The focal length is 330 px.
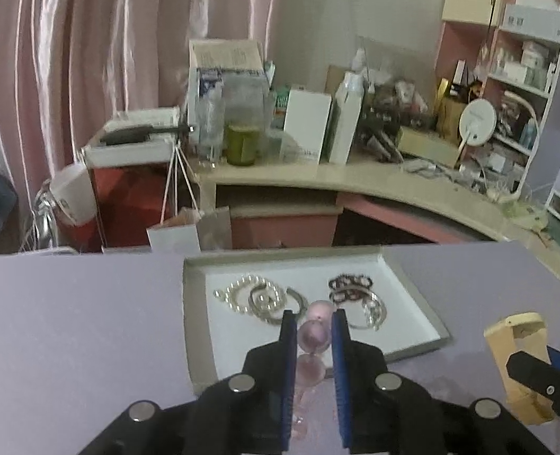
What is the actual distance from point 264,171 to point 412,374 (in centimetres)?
58.6

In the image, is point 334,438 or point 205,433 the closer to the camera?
point 205,433

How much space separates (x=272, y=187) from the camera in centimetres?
90.3

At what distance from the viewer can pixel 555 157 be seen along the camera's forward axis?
778mm

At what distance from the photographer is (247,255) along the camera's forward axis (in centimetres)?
44.5

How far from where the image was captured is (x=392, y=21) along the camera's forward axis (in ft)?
3.272

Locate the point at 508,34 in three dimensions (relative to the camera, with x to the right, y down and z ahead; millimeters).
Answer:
(766, -695, 774)

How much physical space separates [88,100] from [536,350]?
1.164 m

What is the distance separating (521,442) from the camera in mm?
43

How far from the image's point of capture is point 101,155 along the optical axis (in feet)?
1.976

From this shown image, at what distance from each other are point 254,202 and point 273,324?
496 mm

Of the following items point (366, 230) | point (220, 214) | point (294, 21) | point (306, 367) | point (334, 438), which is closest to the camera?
point (306, 367)

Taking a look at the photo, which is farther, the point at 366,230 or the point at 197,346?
the point at 366,230

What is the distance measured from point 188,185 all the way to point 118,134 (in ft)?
0.753

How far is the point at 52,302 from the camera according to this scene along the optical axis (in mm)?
350

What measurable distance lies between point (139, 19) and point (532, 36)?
1216 mm

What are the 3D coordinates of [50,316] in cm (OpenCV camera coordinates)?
(-29.9, 10.8, 33.1)

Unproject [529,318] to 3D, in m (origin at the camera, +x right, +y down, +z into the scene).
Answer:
(0.163, 0.059, 0.162)

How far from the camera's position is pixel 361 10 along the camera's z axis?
95.8 cm

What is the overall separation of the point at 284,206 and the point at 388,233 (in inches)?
20.11

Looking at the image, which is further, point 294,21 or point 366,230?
point 366,230

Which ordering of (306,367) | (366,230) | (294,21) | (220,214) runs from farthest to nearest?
(366,230), (294,21), (220,214), (306,367)

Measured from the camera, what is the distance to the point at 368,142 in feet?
3.256
